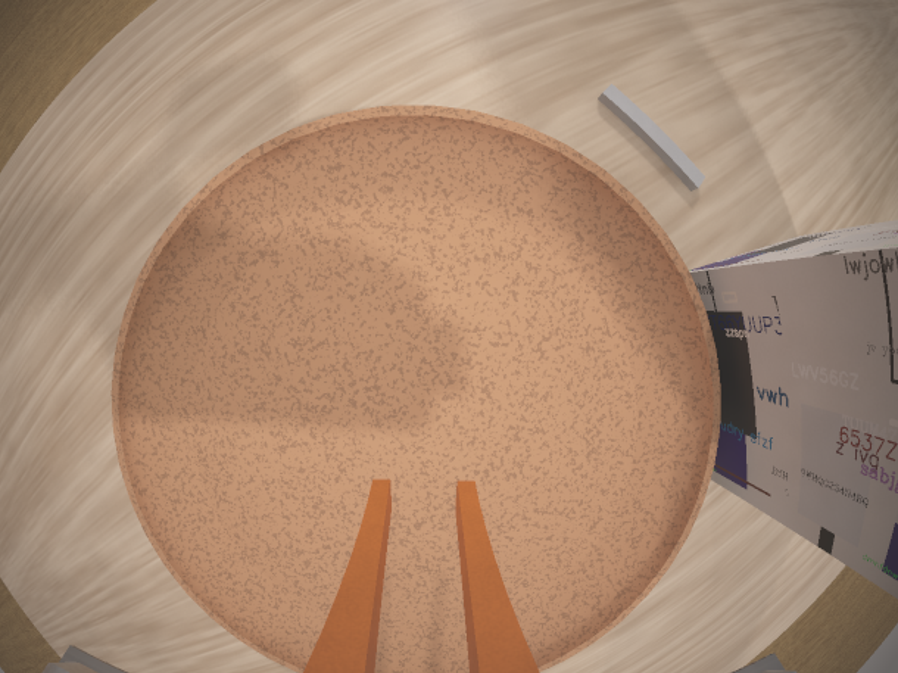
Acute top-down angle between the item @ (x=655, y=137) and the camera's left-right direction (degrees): 41 degrees
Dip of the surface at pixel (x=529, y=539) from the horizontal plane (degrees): 0 degrees
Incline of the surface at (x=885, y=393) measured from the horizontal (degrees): 90 degrees
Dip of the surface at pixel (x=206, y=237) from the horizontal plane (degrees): 31 degrees
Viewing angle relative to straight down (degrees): 4 degrees
